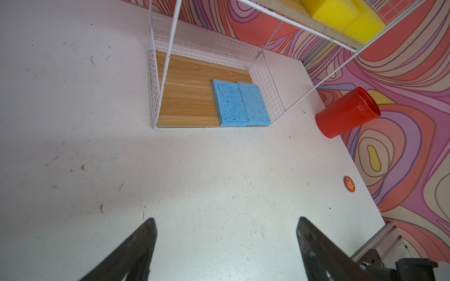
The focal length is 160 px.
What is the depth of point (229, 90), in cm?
41.0
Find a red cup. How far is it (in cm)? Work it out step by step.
Location: (355, 108)
Opposite edges: (339, 98), (353, 128)
Span in the image = sqrt((353 - 339)^2 + (128 - 98)^2) = 33 px
Real span: about 10.6 cm
Depth = focal length * real span / span in the image = 160 * 10.6 / 33 = 51.4 cm
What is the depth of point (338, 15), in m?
0.20
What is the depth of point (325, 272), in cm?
7.2
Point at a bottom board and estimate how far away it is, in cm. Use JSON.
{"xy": [188, 102], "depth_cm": 35.2}
